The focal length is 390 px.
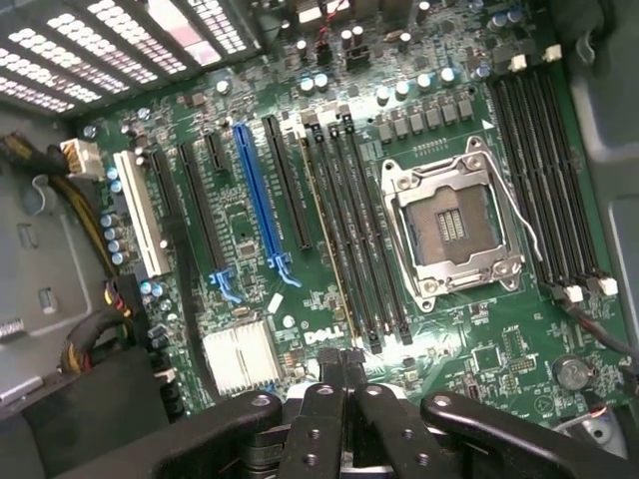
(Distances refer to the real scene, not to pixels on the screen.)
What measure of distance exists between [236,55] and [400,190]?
139mm

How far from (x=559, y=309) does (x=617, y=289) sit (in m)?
0.04

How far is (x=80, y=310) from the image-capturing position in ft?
0.81

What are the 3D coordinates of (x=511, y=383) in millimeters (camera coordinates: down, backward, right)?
(93, -260, 129)

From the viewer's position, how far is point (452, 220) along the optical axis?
0.26 m

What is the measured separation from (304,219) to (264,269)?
0.04 metres

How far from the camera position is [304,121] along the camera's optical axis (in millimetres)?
257

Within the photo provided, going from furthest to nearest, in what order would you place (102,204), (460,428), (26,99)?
1. (102,204)
2. (26,99)
3. (460,428)

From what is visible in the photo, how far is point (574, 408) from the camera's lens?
0.845ft

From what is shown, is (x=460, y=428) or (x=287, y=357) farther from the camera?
(x=287, y=357)

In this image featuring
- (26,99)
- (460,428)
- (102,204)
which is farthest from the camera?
(102,204)

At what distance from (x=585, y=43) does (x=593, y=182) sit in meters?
0.08

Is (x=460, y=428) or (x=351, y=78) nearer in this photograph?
(x=460, y=428)

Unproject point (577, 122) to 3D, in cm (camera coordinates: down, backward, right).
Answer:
(-7.8, -24.7, 16.5)

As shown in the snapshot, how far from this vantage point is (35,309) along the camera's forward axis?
0.703ft

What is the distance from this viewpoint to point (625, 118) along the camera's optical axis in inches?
8.38

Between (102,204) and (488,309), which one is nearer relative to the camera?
(488,309)

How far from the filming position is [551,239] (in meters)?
0.25

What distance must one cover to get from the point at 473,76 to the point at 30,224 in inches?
11.18

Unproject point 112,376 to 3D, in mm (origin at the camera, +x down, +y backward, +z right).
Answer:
(76, -223, -118)

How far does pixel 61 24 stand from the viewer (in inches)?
7.08

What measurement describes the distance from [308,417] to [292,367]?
188 mm

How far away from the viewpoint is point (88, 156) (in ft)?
0.84
